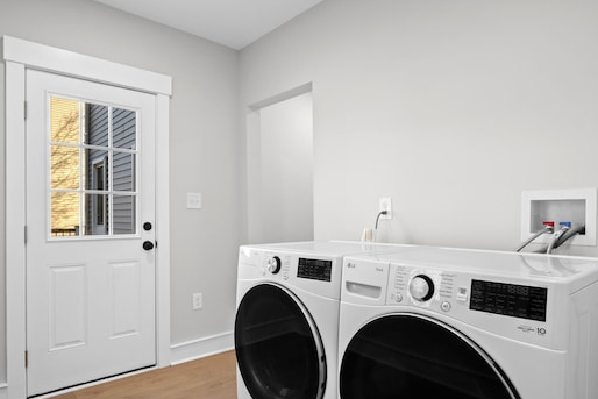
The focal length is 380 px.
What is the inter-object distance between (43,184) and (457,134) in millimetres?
2209

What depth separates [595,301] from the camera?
3.22 ft

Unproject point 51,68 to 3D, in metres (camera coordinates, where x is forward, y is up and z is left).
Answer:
(2.11, 0.75, 1.41)

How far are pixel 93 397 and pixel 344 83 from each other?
2302mm

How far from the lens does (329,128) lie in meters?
2.34

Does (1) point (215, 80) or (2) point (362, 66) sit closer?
(2) point (362, 66)

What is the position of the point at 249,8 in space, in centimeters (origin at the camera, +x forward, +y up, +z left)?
(247, 122, 32)

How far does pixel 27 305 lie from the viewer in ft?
6.52

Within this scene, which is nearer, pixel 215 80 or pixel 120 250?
pixel 120 250

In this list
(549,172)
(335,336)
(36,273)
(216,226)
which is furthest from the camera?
(216,226)

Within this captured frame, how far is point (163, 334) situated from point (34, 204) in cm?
115

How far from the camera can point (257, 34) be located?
111 inches

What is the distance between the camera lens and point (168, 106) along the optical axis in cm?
261

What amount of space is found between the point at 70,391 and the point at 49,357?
0.24m

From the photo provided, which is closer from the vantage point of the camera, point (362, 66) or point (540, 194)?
point (540, 194)

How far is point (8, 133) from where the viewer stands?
197cm

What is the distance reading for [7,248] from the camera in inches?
76.2

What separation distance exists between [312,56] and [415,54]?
2.48 feet

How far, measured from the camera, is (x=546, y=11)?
5.03 feet

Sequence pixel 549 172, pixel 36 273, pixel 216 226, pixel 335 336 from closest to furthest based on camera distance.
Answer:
pixel 335 336 → pixel 549 172 → pixel 36 273 → pixel 216 226

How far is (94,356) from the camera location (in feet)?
7.22

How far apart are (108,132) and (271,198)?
1326 mm

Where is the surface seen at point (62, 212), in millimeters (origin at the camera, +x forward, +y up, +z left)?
(2163, -77, 1403)
